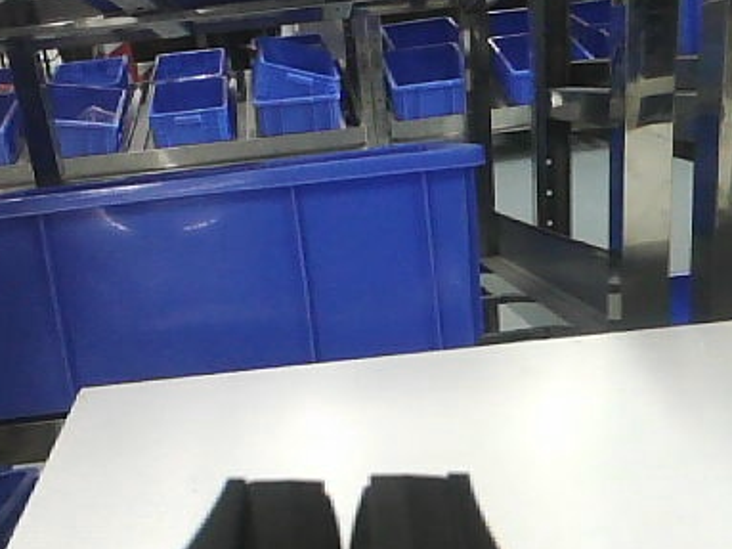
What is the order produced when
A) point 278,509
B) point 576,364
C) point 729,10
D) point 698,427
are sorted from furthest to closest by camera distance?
point 729,10 > point 576,364 > point 698,427 > point 278,509

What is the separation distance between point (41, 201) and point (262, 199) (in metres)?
0.16

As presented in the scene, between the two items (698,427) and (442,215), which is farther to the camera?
(442,215)

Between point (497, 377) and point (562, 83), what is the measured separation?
78.8 cm

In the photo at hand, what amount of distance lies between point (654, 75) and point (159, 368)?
0.43 metres

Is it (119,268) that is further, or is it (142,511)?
(119,268)

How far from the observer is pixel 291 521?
10.3 centimetres

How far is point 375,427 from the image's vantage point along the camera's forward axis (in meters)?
0.57

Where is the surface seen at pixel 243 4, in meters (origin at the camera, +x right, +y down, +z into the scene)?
(-0.151, -0.332, 1.177)

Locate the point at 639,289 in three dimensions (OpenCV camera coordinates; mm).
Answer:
(214, 12, 750)

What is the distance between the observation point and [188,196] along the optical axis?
2.287 feet

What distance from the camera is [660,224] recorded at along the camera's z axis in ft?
2.42

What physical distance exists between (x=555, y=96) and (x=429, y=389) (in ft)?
2.43

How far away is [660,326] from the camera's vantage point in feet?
2.50

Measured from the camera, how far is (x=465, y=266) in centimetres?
73.0

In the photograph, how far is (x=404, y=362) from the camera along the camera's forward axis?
25.54 inches

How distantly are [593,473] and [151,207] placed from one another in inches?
14.83

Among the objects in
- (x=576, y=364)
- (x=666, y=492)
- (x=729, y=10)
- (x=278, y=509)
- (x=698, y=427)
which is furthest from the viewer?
(x=729, y=10)

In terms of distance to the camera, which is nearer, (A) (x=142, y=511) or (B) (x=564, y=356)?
(A) (x=142, y=511)

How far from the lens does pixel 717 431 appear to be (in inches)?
21.14

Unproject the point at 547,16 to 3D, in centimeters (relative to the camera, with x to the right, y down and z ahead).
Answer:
(24.2, -34.5, 129.0)

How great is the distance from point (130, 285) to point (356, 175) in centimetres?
19.1

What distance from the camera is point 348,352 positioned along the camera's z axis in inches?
28.92
